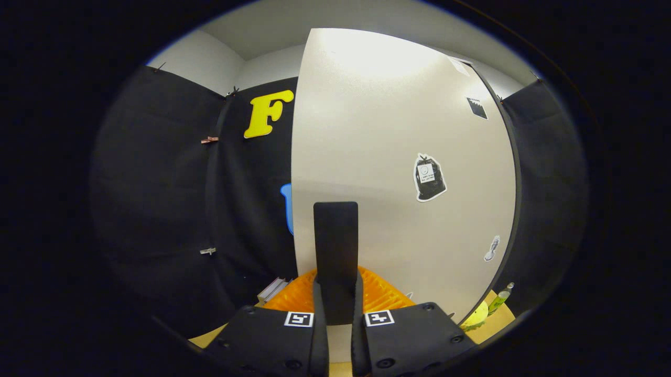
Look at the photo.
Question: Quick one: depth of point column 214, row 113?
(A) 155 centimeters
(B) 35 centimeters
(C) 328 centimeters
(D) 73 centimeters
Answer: (D) 73 centimeters

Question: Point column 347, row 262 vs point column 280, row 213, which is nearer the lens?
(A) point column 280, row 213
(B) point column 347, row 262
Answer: (B) point column 347, row 262

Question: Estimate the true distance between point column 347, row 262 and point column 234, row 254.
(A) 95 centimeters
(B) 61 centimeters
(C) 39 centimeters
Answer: (A) 95 centimeters

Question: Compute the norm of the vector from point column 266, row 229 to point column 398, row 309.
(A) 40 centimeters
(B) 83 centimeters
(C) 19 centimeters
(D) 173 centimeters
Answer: (B) 83 centimeters

